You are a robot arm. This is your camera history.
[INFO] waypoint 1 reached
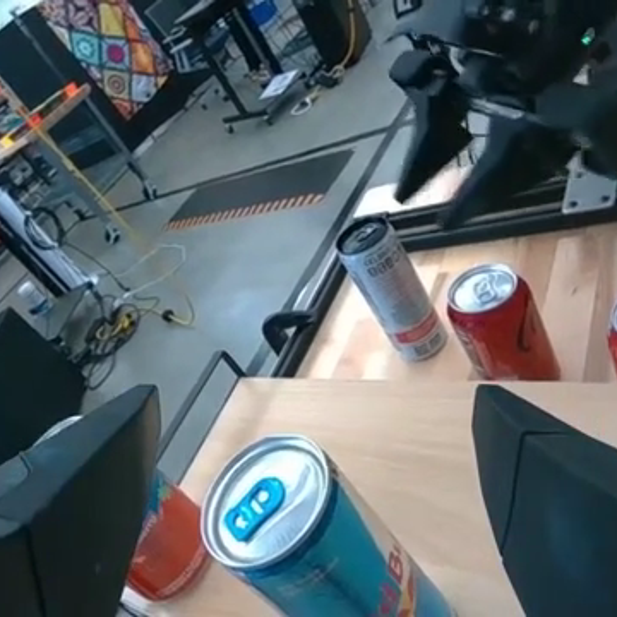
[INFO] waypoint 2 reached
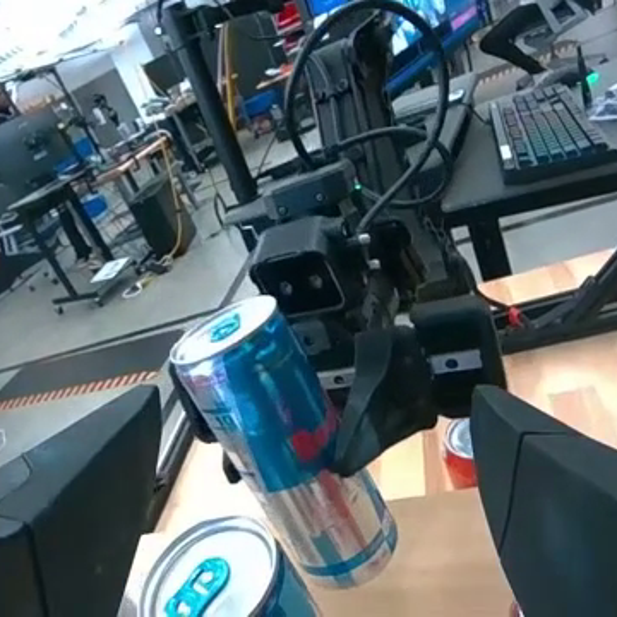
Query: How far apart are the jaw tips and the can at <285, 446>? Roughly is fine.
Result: 12 cm.
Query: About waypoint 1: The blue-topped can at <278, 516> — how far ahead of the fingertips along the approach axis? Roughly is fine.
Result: 5 cm.
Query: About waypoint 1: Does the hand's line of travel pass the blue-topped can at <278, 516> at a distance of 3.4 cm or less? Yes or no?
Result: No.
